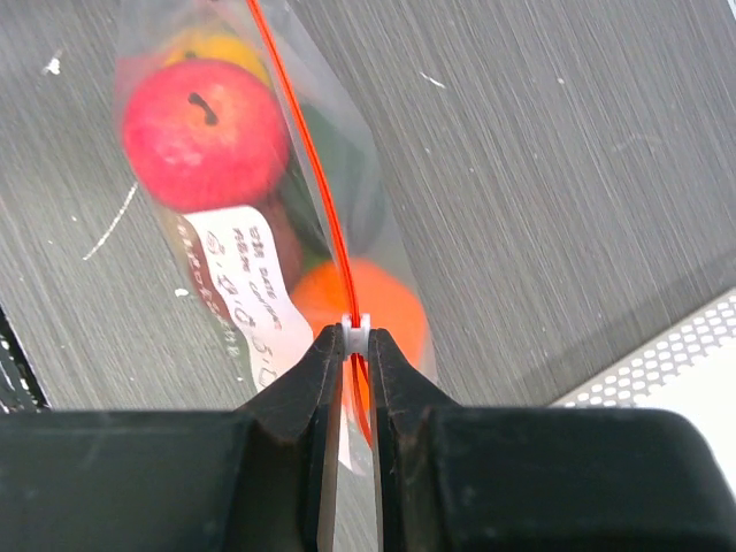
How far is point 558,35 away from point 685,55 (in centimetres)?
13.7

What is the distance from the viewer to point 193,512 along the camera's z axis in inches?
1.17

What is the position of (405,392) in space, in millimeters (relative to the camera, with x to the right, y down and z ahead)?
(9, 22, 89)

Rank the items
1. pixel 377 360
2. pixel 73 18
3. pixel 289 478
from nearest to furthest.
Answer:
1. pixel 289 478
2. pixel 377 360
3. pixel 73 18

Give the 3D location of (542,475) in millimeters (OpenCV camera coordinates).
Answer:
(12, 13, 31)

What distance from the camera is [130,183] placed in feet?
1.101

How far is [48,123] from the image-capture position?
0.326m

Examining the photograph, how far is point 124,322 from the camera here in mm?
332

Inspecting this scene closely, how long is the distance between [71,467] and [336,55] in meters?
0.390

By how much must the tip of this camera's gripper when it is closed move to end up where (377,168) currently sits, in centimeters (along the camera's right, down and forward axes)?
(1.5, -11.0, 22.1)

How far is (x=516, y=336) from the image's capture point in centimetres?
39.1

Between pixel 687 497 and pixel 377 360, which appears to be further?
pixel 377 360

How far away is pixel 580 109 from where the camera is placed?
0.409 meters

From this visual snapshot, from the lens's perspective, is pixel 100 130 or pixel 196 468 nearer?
pixel 196 468

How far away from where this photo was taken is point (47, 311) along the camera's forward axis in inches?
12.68

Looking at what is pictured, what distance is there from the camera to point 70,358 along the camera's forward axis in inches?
12.76

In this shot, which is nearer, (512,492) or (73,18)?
(512,492)

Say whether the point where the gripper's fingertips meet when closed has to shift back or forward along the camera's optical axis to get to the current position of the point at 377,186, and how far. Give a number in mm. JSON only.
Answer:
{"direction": "forward", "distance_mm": 220}

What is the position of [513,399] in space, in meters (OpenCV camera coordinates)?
(0.131, 0.102, 0.388)

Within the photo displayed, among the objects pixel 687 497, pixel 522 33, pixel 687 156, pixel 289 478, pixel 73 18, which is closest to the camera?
pixel 687 497

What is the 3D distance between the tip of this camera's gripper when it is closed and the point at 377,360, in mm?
40

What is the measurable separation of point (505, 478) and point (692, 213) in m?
0.509

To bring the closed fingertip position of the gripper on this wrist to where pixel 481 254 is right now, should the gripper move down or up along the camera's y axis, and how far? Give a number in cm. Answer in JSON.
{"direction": "up", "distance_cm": 4.1}

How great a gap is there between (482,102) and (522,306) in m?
0.180

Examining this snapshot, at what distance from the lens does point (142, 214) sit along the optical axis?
1.102ft

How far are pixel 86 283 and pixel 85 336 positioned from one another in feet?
0.127

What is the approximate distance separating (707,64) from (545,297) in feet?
0.949
